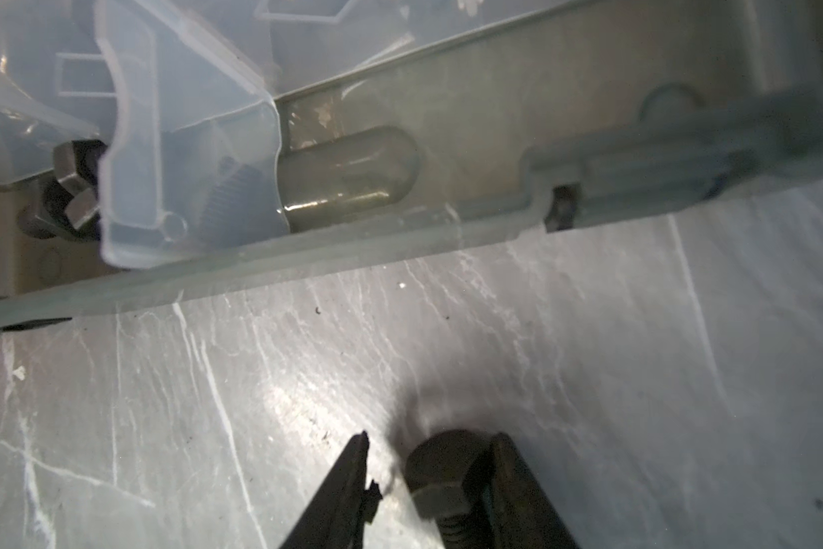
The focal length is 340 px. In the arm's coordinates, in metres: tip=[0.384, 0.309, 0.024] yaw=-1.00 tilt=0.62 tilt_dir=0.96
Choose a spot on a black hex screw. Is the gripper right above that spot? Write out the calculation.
Black hex screw: pixel (445, 469)
Spot straight below the gripper: (424, 451)
Gap right in the image ≈ 0.008 m
Gap up in the image ≈ -0.001 m
Image right, in the arm's axes = (cos(yaw), sin(yaw)) = (cos(-1.00), sin(-1.00)) = (0.540, -0.841)
Image up, in the arm's axes = (-sin(yaw), cos(yaw)) = (0.841, 0.540)
Move = gap right · image right + gap up · image up = 0.008 · (0.540, -0.841) + (-0.001) · (0.841, 0.540) = (0.003, -0.007) m
New position = tip + move = (0.384, 0.309) + (0.003, -0.007) = (0.387, 0.302) m
Length of the move = √(0.003² + (-0.007)²) = 0.008 m
Lined up (within 0.02 m)? 0.008 < 0.02, so yes
